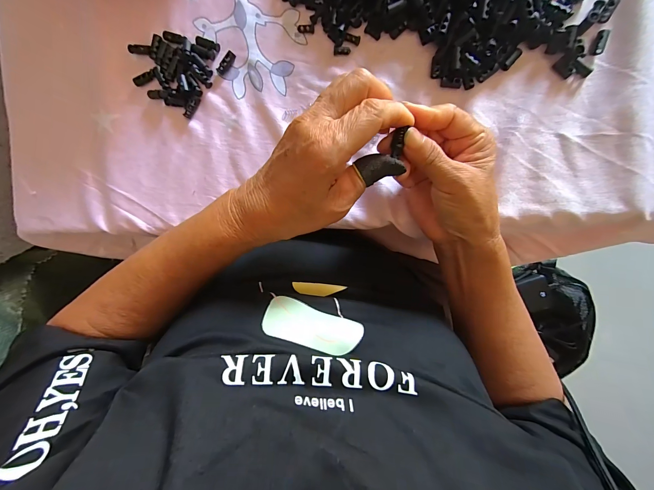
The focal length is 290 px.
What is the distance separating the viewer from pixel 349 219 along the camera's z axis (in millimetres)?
294

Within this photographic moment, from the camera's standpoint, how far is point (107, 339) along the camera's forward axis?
9.62 inches

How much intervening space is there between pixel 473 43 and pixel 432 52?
0.04m

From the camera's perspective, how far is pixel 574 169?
0.27 metres

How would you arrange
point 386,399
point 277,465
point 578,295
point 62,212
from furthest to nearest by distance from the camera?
1. point 578,295
2. point 62,212
3. point 386,399
4. point 277,465

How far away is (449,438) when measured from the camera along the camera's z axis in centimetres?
17.8

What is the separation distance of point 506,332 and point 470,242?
0.345 feet

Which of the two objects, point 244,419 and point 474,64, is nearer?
point 244,419

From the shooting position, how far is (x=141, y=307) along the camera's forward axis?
243 millimetres

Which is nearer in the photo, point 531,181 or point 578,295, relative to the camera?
point 531,181

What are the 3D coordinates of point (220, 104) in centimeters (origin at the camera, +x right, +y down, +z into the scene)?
(-11.4, -15.0, 30.6)

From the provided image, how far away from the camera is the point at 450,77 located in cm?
27.0

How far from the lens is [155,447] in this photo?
154 mm

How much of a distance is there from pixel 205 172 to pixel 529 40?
343 millimetres

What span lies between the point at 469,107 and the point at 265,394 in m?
0.30

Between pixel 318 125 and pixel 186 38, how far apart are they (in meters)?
0.23

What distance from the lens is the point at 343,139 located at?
7.01 inches

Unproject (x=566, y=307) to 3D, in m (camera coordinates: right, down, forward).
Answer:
(0.470, 0.124, 0.562)

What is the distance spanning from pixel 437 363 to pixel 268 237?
0.17 metres

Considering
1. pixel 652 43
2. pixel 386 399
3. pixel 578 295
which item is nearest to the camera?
pixel 386 399

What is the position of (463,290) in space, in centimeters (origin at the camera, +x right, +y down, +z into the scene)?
(13.1, 4.4, 27.5)

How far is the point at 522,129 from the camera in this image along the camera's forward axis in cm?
26.9

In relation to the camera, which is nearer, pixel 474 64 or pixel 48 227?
pixel 474 64
